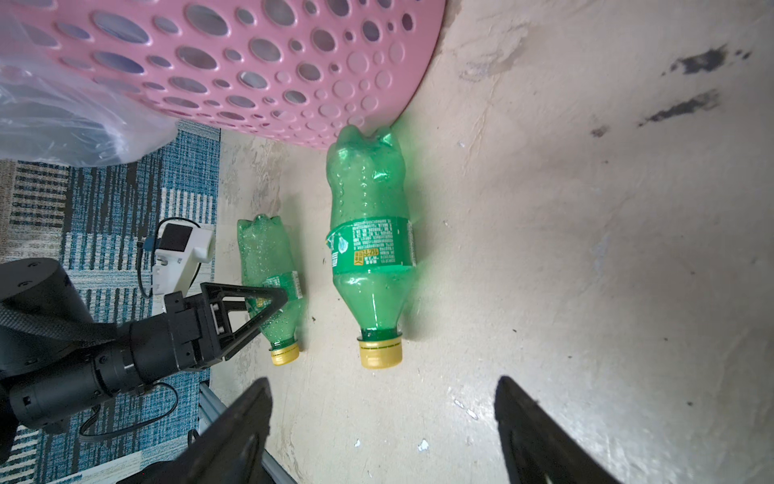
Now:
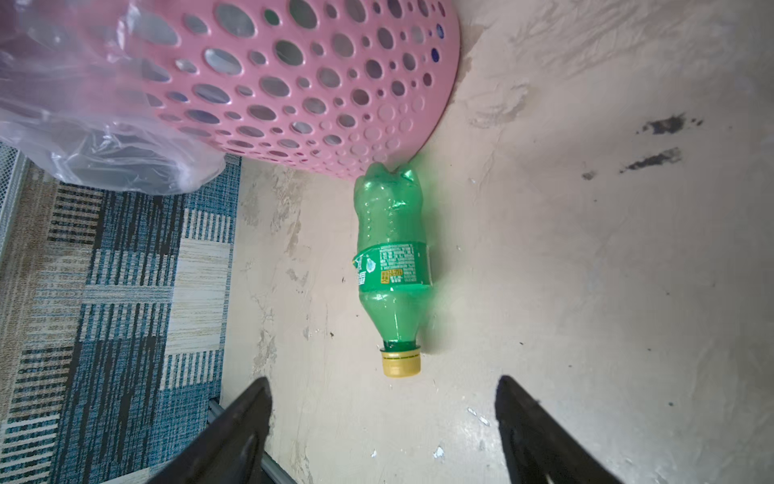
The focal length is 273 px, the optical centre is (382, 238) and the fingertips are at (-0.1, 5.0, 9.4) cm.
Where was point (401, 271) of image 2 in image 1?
[377, 251]
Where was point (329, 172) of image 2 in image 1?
[299, 140]
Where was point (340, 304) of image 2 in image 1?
[322, 286]
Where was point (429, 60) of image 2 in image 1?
out of view
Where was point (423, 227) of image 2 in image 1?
[405, 200]
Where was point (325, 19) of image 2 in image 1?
out of view
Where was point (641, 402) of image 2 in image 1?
[653, 400]
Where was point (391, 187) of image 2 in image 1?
[367, 154]
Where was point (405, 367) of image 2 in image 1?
[384, 358]
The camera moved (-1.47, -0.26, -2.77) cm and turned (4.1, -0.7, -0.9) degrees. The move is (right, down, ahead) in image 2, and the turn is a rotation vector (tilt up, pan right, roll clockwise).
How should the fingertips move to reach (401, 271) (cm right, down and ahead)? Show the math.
Match in image 1: (377, 251)
Lens distortion: small
Corrected for the turn = (377, 251) rotated by (-4.1, 0.7, 0.9) degrees = (380, 271)
Shift in x = 380 - 401 = -21 px
Pixels from centre = 380 - 382 = -2 px
Depth = (focal length · move right - pixels from centre · move ahead) / shift = (273 · (-1.47) - (-2) · (-2.77)) / (-21) = (-401.31 - 5.54) / (-21) = -406.85 / (-21) = 19.4 cm
Right of the camera ≈ 1.4 cm
Down from the camera ≈ 2.2 cm
Offset = (right, down, depth) - fingertips = (1.4, 2.2, 19.4) - (-0.1, 5.0, 9.4) = (1.5, -2.8, 10.0) cm
Between the fingers? no
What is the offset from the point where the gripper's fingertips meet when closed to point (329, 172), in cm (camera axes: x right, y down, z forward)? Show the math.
Match in image 1: (299, 140)
Lens distortion: small
Corrected for the turn = (299, 140) rotated by (-4.1, 0.7, 0.9) degrees = (306, 161)
Shift in x = 306 - 329 = -23 px
Pixels from centre = 306 - 382 = -76 px
Depth = (focal length · move right - pixels from centre · move ahead) / shift = (273 · (-1.47) - (-76) · (-2.77)) / (-23) = (-401.31 - 210.52) / (-23) = -611.83 / (-23) = 26.6 cm
Right of the camera ≈ -5.1 cm
Down from the camera ≈ -6.1 cm
Offset = (right, down, depth) - fingertips = (-5.1, -6.1, 26.6) - (-0.1, 5.0, 9.4) = (-5.0, -11.1, 17.2) cm
Between the fingers? no
